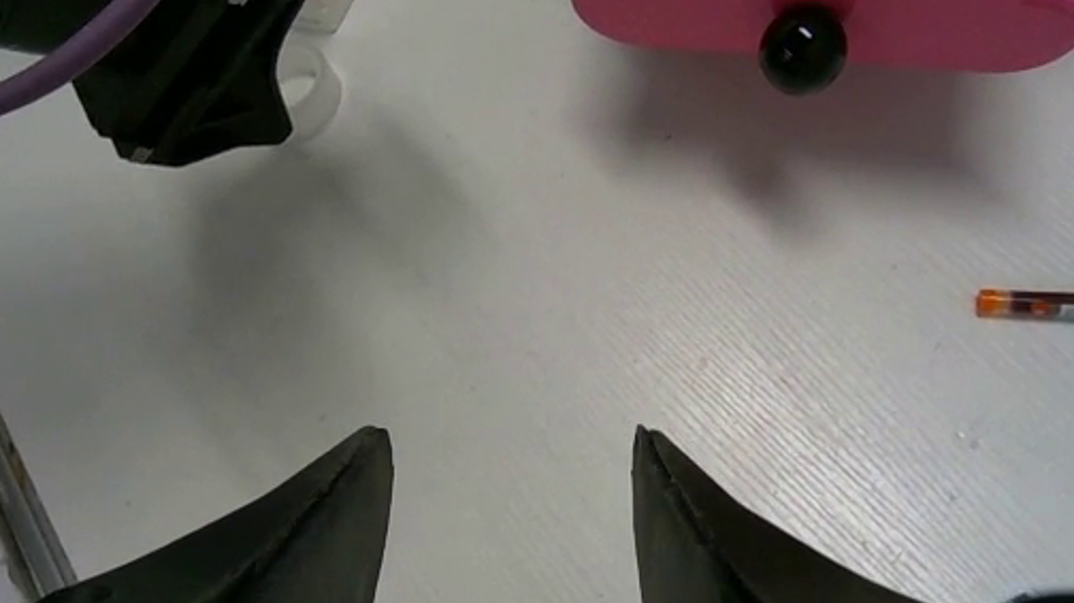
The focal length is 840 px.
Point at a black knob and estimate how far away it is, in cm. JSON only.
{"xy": [804, 50], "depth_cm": 28.9}
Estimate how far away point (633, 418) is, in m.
0.351
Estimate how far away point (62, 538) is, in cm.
39.2
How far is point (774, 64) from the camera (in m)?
0.295
